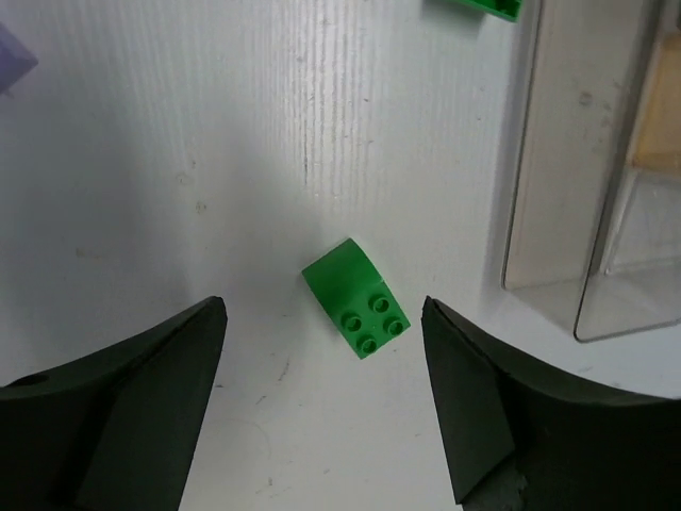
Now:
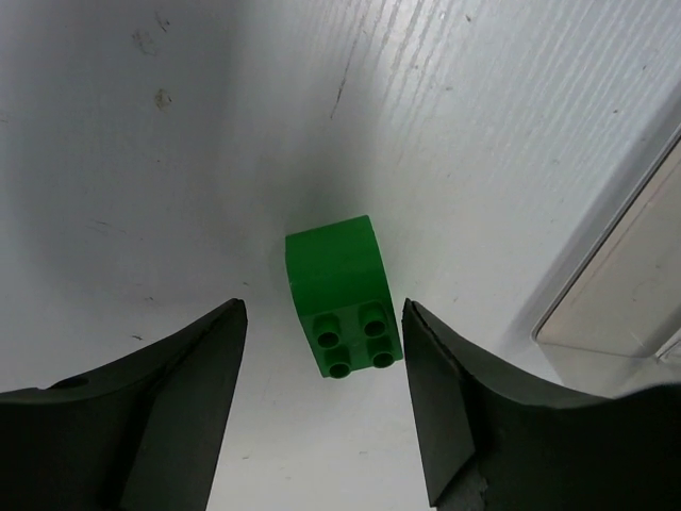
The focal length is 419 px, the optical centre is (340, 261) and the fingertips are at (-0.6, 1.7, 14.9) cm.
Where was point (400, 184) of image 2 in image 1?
[364, 210]
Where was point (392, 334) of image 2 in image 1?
[396, 308]
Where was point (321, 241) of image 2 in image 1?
[326, 263]
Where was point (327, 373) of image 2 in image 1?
[364, 350]
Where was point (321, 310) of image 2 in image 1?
[343, 304]
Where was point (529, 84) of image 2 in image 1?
[418, 122]
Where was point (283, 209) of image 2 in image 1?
[294, 253]
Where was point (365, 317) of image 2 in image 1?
[373, 300]
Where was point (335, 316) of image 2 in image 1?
[354, 311]
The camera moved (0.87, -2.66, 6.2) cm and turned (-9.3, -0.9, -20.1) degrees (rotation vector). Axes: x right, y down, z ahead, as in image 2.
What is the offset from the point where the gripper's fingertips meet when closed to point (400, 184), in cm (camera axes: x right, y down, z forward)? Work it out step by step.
Match in image 1: (364, 210)
Lens distortion: small
With the camera's turn undone = (364, 210) rotated by (9.3, 0.9, 20.1) degrees = (400, 153)
Disparity in y = 153 - 184 = -31 px
Pixels from centre = 153 - 261 = -108 px
Depth = (focal length * move down - pixels from centre * move ahead) / disparity = (419 * (-2.66) - (-108) * 6.2) / (-31) = (-1114.54 - (-669.6)) / (-31) = -444.94 / (-31) = 14.4 cm
Right of the camera = (x - centre x) * depth / focal length = (400 - 340) * 14.4 / 419 = 2.1 cm
Down from the camera = (y - centre y) * depth / focal length = (184 - 261) * 14.4 / 419 = -2.6 cm
Offset = (right, down, depth) - fingertips = (2.1, -2.6, 14.4) - (-0.6, 1.7, 14.9) = (2.7, -4.3, -0.5) cm
Between the fingers? no
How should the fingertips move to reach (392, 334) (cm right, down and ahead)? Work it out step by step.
Match in image 1: (396, 308)
Lens distortion: small
With the camera's turn undone = (396, 308) rotated by (9.3, 0.9, 20.1) degrees = (394, 259)
Disparity in y = 259 - 334 = -75 px
Pixels from centre = 259 - 261 = -2 px
Depth = (focal length * move down - pixels from centre * move ahead) / disparity = (419 * (-2.66) - (-2) * 6.2) / (-75) = (-1114.54 - (-12.4)) / (-75) = -1102.14 / (-75) = 14.7 cm
Right of the camera = (x - centre x) * depth / focal length = (392 - 340) * 14.7 / 419 = 1.8 cm
Down from the camera = (y - centre y) * depth / focal length = (334 - 261) * 14.7 / 419 = 2.6 cm
Offset = (right, down, depth) - fingertips = (1.8, 2.6, 14.7) - (-0.6, 1.7, 14.9) = (2.4, 0.9, -0.2) cm
Between the fingers? maybe
